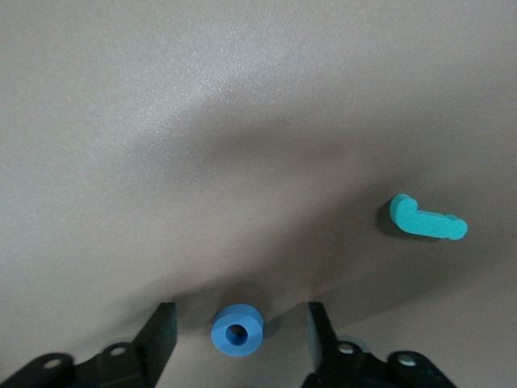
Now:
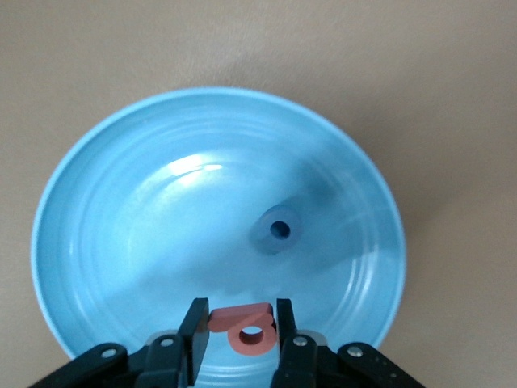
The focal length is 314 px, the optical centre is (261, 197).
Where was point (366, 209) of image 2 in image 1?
out of view
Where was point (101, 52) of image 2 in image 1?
out of view
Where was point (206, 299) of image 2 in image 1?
on the gripper
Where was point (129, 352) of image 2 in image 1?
on the gripper
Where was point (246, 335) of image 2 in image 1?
moved
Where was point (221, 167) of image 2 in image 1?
out of view
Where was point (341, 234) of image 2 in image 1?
out of view
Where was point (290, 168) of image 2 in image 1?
out of view
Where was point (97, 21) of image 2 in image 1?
out of view
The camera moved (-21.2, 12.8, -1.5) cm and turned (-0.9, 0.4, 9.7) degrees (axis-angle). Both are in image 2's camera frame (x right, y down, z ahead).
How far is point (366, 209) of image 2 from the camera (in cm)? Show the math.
Match in image 1: out of view, so can't triangulate
Depth by eye ≈ 16.8 cm
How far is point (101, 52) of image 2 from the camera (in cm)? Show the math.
Match in image 1: out of view, so can't triangulate
Depth by eye ≈ 15.9 cm
